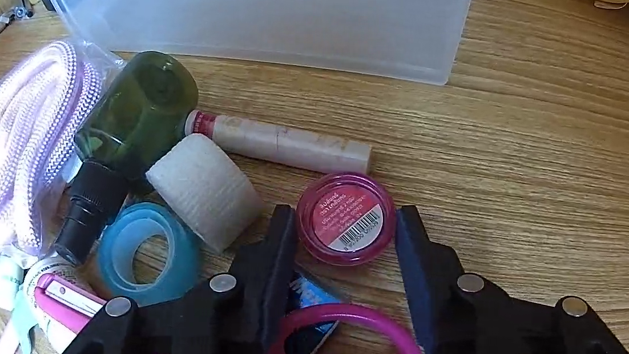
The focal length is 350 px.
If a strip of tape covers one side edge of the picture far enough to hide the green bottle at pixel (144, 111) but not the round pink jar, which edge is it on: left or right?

left

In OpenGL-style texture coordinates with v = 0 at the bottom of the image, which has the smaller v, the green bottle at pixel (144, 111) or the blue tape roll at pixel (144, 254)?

the blue tape roll

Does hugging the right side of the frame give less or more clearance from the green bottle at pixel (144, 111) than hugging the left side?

more

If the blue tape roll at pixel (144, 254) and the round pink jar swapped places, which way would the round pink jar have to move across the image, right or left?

left

